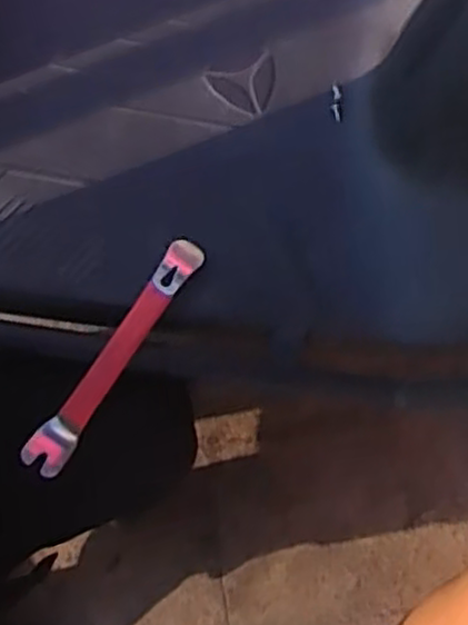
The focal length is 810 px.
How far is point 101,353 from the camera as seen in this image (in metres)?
0.591

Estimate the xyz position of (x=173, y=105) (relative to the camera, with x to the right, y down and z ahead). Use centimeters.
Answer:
(-4.8, -16.6, 63.9)

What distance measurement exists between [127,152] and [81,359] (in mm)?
165

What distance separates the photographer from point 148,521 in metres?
0.890

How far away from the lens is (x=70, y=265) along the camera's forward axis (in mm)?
599

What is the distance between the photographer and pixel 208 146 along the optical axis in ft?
2.083

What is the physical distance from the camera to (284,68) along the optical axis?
65.5 cm

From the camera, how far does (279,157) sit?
636mm

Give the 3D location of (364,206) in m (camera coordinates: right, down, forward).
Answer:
(0.100, -0.082, 0.623)

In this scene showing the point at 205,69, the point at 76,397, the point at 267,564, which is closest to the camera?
the point at 76,397

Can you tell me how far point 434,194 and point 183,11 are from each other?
25.8 cm

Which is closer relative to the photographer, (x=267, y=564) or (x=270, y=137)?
(x=270, y=137)

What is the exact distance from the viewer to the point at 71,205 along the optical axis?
24.08 inches

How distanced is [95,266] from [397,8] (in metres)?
0.340

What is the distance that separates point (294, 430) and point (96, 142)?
41.0cm

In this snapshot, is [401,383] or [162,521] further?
[162,521]

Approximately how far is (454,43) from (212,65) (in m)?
0.205

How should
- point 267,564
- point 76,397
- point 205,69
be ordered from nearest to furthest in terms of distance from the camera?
point 76,397, point 205,69, point 267,564

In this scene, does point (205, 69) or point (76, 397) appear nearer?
point (76, 397)

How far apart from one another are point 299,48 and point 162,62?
114 millimetres

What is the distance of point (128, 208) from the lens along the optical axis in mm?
616

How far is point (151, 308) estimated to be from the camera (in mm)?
594

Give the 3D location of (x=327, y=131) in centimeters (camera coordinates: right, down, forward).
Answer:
(7.5, -14.5, 64.3)
